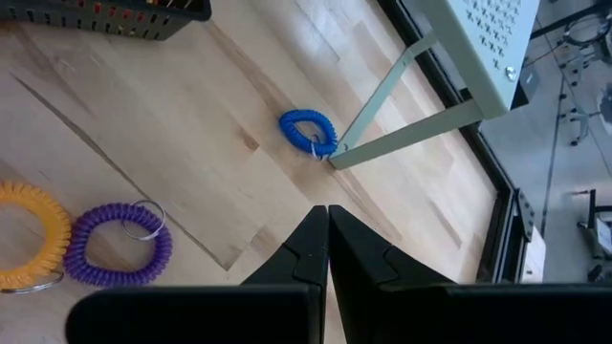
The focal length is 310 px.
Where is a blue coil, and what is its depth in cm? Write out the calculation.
Pixel: (321, 148)
Opposite edges: (289, 111), (331, 153)
Apparent span = √((331 − 289)² + (153 − 111)²) = 59 px
Physical span ≈ 5.3 cm
Distance from the camera = focal length × physical span / apparent span = 310 × 5.3 / 59 = 27.8 cm
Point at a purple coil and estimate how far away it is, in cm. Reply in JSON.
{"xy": [97, 276], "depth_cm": 16.8}
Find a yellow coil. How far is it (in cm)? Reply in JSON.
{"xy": [20, 194], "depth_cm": 15.6}
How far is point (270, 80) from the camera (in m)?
0.273
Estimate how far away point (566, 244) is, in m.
3.118
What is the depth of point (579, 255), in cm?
327.4
